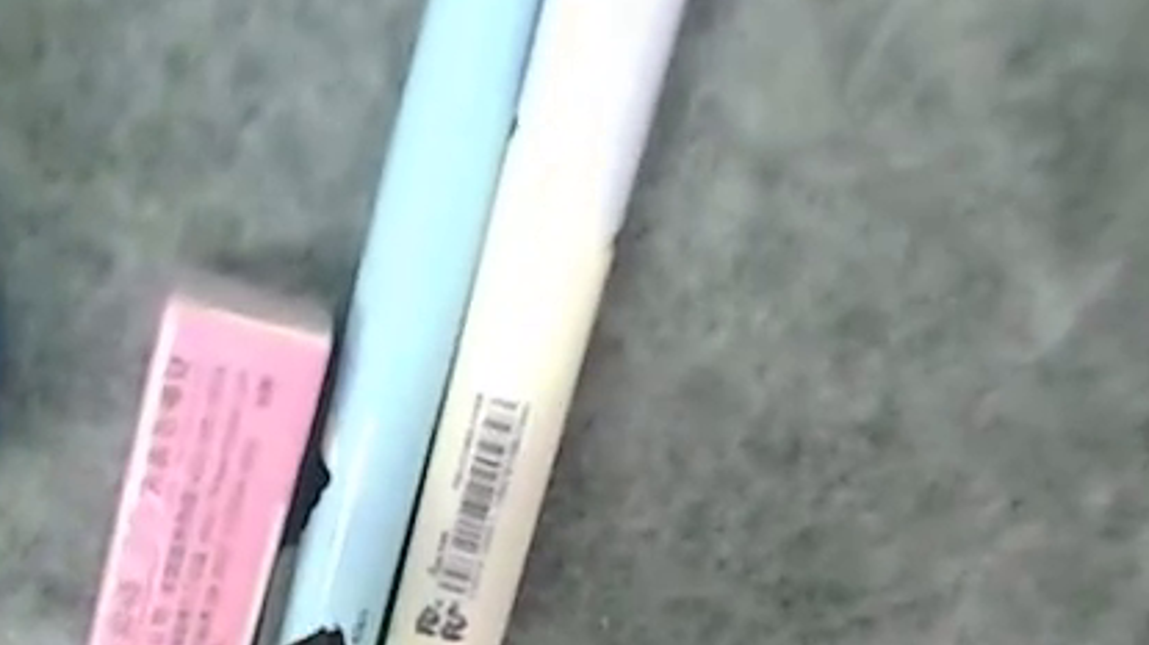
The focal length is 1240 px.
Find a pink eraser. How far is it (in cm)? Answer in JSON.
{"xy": [186, 535], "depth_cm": 12.3}
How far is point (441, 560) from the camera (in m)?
0.127
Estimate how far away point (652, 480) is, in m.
0.138
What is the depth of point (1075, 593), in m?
0.146
